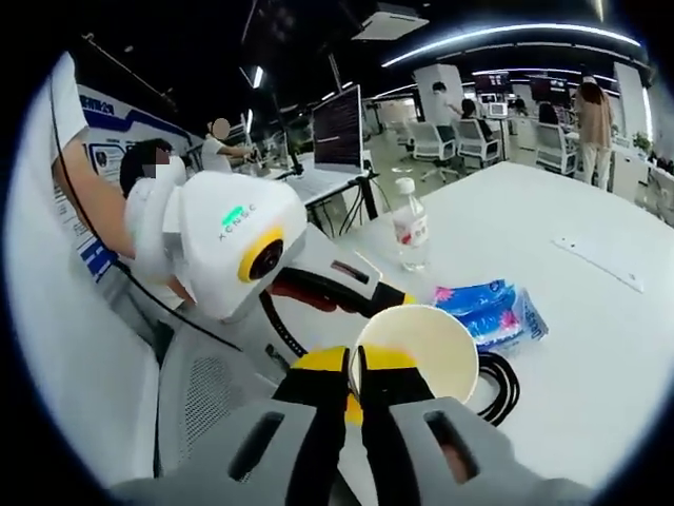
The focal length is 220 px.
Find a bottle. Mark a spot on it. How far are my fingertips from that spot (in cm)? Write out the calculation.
Where the fingertips would meet: at (366, 336), depth ≈ 12.8 cm
Bottle: at (411, 220), depth ≈ 35.1 cm
Forward = object depth - fingertip depth = 35.1 - 12.8 = 22.3 cm
Right of the fingertips ≈ 9.2 cm
Down from the fingertips ≈ -9.5 cm
Total distance = √(forward² + right² + down²) = √(22.3² + 9.2² + (-9.5)²) = 25.9 cm
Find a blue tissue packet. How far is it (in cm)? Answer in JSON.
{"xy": [499, 315], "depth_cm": 24.5}
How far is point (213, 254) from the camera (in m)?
0.066
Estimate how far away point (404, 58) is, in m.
3.860
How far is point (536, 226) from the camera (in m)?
0.403
